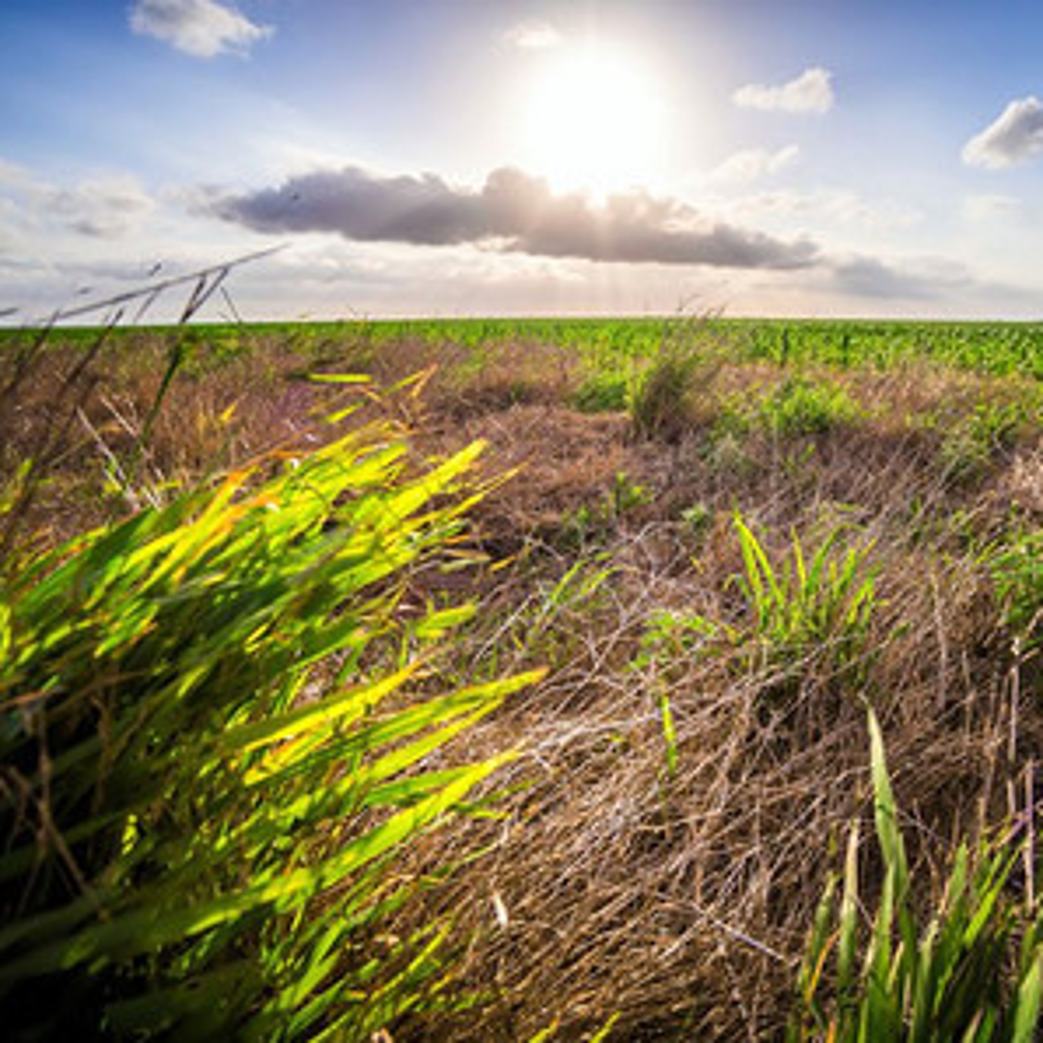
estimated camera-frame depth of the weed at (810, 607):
1.71 metres.
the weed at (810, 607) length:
0.44 metres.
